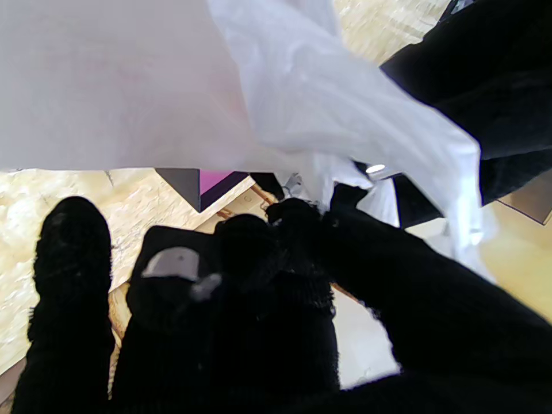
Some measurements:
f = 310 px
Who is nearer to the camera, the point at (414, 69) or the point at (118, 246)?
The point at (414, 69)
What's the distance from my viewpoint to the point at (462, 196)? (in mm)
111 millimetres
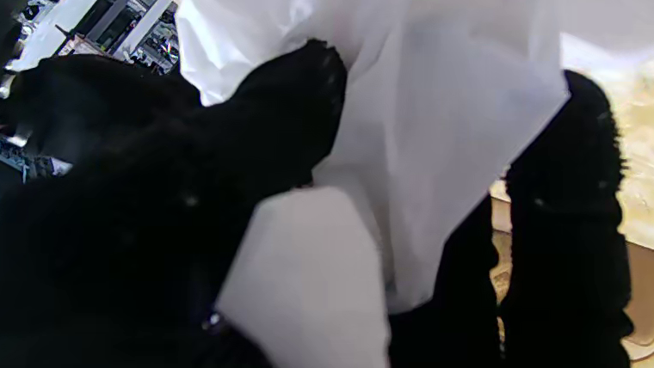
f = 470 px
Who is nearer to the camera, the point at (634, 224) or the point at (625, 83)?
The point at (625, 83)
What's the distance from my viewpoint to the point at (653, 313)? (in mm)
411 millimetres
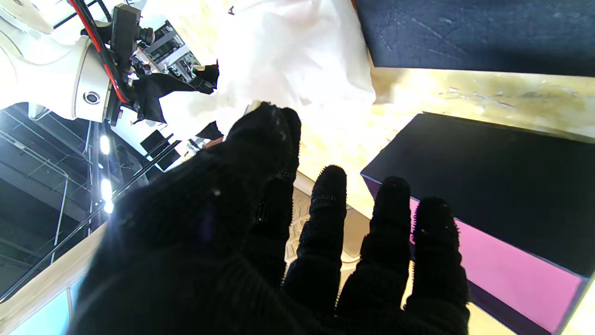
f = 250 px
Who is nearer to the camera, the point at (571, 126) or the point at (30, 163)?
The point at (571, 126)
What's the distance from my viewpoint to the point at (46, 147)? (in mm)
3756 millimetres
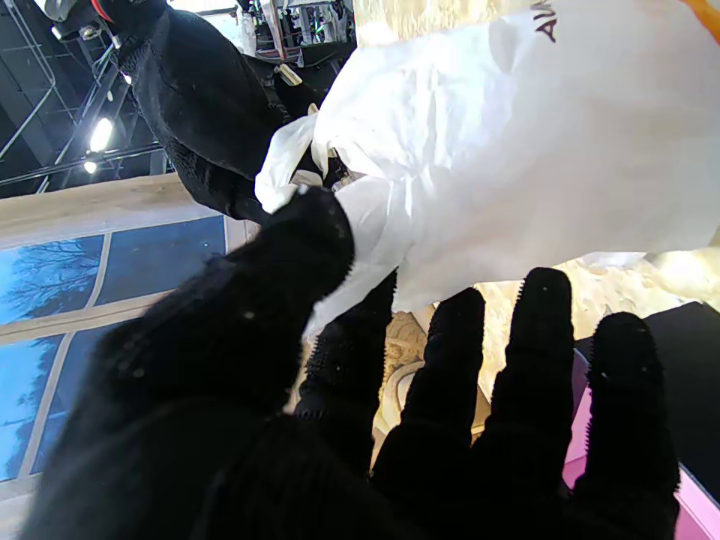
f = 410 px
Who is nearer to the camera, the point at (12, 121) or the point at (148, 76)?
The point at (148, 76)
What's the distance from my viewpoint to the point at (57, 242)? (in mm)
937 millimetres
